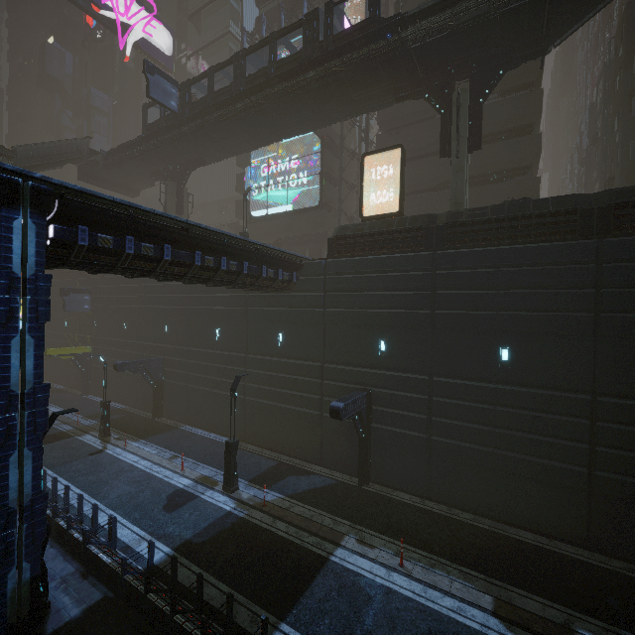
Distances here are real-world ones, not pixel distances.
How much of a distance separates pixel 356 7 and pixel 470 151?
1358 inches

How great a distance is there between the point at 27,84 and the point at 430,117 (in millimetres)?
100885

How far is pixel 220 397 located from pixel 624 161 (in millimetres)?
32915

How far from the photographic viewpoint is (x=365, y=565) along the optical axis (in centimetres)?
1121

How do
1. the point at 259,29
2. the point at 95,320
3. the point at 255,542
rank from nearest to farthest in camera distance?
the point at 255,542 < the point at 95,320 < the point at 259,29

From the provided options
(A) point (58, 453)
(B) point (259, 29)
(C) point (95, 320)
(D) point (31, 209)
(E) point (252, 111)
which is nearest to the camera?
(D) point (31, 209)

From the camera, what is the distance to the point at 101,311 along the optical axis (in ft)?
102

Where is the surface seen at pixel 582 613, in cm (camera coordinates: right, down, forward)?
(800, 893, 957)

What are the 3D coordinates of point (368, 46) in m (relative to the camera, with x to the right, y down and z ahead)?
(2.84, -15.08, 17.64)

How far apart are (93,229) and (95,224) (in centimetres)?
34

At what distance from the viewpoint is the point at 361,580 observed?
1054 centimetres

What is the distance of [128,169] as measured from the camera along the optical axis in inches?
1286

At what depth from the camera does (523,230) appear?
44.7ft

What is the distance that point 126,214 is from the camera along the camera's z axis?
10242mm

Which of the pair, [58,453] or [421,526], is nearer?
[421,526]

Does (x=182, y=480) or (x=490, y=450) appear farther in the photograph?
(x=182, y=480)

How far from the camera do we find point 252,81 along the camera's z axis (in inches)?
865

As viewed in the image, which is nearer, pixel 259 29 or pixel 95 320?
pixel 95 320

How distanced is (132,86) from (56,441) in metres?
67.1

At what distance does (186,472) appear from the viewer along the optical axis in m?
17.2

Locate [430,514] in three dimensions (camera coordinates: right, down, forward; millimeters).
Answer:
(5029, 8796, 14180)

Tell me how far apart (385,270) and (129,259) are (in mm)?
11349

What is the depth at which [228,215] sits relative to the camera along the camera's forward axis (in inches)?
1709
